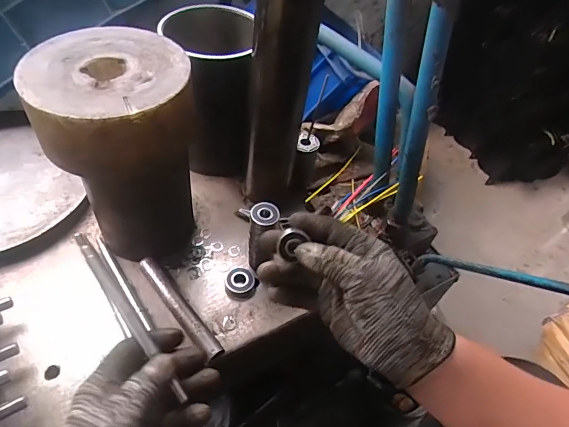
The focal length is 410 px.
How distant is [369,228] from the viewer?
0.667 meters

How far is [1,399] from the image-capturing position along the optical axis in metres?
0.372

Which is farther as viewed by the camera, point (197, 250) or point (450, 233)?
point (450, 233)

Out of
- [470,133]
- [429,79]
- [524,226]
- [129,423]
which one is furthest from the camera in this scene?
[470,133]

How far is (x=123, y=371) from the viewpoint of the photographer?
0.318 meters

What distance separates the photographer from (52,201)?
1.635 ft

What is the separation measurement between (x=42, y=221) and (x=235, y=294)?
0.248 metres

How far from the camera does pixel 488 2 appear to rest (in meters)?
1.333

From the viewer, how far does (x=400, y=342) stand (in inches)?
12.51

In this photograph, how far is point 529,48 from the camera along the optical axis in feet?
3.831

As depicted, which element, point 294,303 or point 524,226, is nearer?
point 294,303

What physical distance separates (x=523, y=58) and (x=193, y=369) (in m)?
1.254

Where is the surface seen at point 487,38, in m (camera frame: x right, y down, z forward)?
(0.598, -0.515, 1.238)

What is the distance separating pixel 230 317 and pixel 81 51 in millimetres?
305

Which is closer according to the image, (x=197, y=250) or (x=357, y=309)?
(x=357, y=309)

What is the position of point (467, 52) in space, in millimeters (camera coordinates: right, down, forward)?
(575, -507, 1316)

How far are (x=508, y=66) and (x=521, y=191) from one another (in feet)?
1.222

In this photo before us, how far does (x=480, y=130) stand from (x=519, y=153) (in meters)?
0.154

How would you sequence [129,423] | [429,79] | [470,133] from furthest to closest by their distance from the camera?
[470,133], [429,79], [129,423]

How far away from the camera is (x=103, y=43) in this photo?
0.380m

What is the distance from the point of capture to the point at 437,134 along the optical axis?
147.2 centimetres

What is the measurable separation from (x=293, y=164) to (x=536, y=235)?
971 mm

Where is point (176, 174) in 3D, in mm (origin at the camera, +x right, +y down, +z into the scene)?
(-114, -41, 425)
